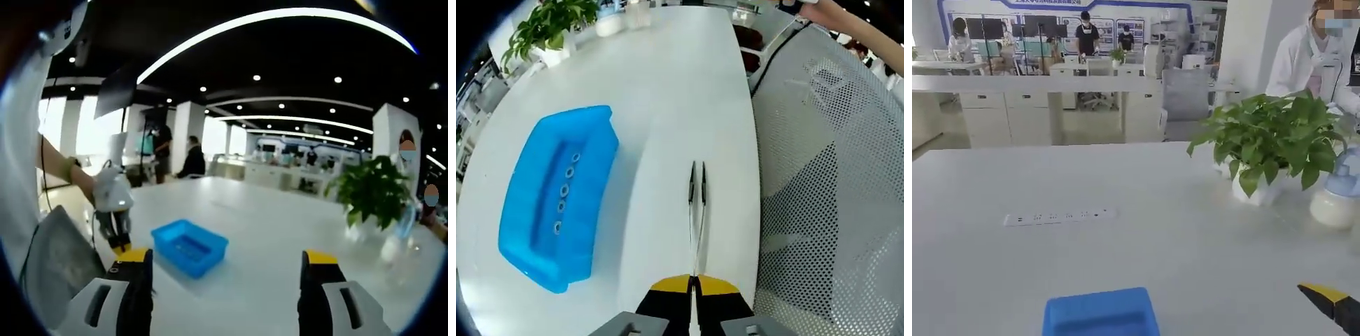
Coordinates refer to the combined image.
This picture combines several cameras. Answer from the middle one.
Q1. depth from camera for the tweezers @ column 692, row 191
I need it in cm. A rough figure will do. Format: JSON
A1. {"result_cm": 16}

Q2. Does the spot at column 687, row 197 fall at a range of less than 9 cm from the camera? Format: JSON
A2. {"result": false}

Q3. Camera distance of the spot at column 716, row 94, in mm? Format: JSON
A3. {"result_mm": 227}

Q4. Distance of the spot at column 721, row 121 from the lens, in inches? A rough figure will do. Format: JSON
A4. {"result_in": 8}

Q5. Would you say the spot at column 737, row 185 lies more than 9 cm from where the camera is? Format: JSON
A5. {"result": true}

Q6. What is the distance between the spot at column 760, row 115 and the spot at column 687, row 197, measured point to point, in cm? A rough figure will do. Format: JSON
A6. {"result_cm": 16}

